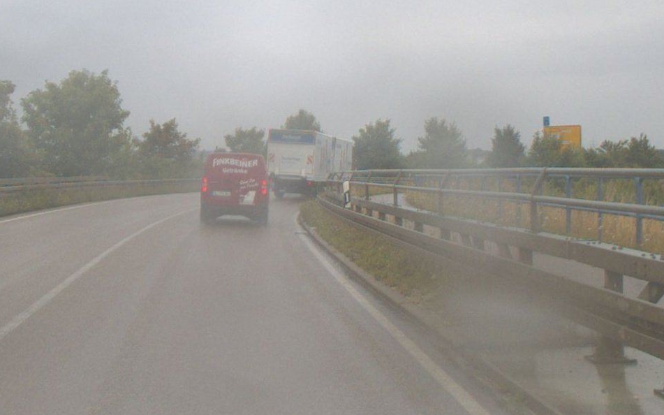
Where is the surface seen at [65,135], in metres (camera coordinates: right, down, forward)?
(-13.14, -3.39, 54.59)

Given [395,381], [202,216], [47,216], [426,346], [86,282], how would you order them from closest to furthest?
1. [395,381]
2. [426,346]
3. [86,282]
4. [202,216]
5. [47,216]

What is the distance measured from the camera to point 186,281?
15.9 m

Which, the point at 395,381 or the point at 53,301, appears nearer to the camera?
the point at 395,381

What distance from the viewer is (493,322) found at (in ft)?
35.8

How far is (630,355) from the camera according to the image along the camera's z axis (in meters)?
8.74

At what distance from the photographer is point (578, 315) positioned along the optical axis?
8769 millimetres

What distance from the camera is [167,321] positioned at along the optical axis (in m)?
11.7

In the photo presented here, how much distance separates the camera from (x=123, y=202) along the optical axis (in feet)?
158

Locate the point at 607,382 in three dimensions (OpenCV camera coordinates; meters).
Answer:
(1.89, 1.15, 8.06)

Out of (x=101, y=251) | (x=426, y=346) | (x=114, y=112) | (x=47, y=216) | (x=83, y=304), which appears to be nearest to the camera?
(x=426, y=346)

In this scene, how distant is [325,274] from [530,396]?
33.9ft

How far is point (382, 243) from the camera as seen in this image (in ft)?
68.1

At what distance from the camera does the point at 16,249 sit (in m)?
20.6

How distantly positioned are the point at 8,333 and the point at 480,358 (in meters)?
4.33

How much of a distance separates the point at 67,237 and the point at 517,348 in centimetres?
1667

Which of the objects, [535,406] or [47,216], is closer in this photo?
[535,406]

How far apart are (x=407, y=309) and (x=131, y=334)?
3396 mm

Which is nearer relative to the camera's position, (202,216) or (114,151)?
(202,216)

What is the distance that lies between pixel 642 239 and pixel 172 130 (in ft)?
190

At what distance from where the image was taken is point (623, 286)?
344 inches

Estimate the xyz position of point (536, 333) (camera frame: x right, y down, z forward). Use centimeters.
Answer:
(179, 105, 1021)

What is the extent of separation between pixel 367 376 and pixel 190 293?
236 inches
